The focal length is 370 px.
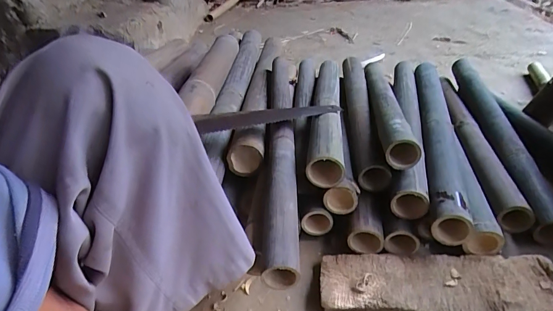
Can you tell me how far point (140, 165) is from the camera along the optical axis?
274 millimetres

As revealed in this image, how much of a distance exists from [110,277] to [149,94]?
0.547 ft

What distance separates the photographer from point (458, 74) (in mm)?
931

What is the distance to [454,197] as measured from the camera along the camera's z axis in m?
0.548

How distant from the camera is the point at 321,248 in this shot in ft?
2.159

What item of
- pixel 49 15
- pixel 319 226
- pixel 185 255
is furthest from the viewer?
pixel 49 15

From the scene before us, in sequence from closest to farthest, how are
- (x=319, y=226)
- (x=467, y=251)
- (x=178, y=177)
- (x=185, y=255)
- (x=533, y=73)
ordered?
1. (x=178, y=177)
2. (x=185, y=255)
3. (x=467, y=251)
4. (x=319, y=226)
5. (x=533, y=73)

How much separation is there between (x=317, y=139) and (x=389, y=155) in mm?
124

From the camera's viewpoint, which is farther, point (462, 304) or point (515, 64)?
point (515, 64)

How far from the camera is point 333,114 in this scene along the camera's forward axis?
2.405ft

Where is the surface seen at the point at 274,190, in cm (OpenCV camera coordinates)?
(-0.2, 5.5, 58.4)

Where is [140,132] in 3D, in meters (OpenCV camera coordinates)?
(-0.095, -0.016, 0.257)

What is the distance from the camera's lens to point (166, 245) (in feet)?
1.100

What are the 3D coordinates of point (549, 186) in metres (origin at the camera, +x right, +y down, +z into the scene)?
(0.488, 0.055, 0.656)

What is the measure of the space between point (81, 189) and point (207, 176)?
0.392ft

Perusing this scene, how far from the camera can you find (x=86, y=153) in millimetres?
242

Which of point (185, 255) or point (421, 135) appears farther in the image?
point (421, 135)

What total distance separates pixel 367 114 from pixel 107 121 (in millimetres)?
589

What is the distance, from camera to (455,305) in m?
0.525

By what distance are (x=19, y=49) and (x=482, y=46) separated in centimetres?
163.3

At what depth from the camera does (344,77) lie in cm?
92.0

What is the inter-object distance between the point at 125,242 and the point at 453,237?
1.500ft

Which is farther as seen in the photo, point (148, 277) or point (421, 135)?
point (421, 135)
